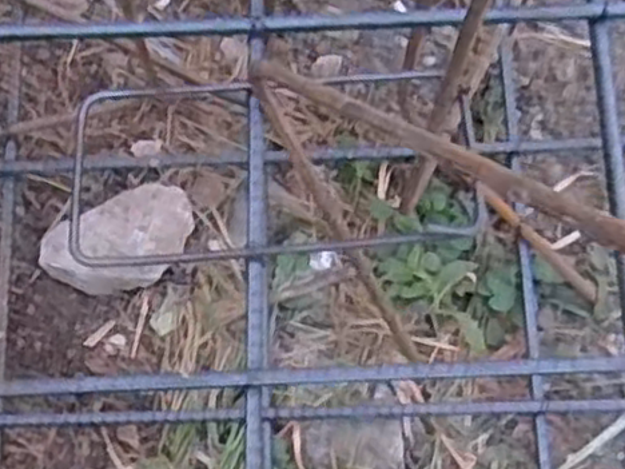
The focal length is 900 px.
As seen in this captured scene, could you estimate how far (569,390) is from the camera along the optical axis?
0.62 meters

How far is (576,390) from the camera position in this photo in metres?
0.61

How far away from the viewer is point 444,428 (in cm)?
61.2

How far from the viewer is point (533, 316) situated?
0.62m

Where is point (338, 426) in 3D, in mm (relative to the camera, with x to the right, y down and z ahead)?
(16, 126, 590)

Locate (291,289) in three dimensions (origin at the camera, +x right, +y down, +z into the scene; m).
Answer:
(-0.016, 0.039, 0.634)

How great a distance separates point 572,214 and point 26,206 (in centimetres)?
46.2

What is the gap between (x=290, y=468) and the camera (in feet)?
1.91

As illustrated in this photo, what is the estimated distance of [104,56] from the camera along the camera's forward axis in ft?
2.35

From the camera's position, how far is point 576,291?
0.64 meters

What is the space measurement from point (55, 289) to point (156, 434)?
130 millimetres

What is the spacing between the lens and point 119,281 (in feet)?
2.04

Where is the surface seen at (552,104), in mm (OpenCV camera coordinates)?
(184, -100, 714)

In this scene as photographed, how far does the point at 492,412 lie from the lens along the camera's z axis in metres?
0.60
